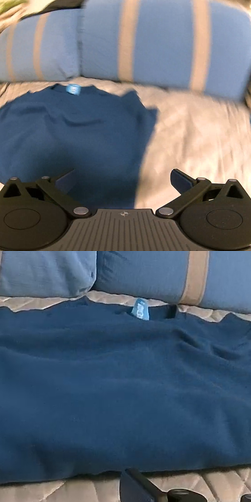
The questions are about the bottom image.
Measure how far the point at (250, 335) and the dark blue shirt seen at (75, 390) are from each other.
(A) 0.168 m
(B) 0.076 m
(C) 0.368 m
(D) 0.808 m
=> C
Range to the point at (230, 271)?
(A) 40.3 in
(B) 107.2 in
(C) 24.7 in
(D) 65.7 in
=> C
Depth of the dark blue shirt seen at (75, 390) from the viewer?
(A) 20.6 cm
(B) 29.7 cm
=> B
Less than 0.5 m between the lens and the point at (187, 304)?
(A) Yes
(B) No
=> B
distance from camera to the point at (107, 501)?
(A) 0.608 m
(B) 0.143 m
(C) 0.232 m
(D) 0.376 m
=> C
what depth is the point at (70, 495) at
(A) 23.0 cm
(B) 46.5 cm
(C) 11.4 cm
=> A
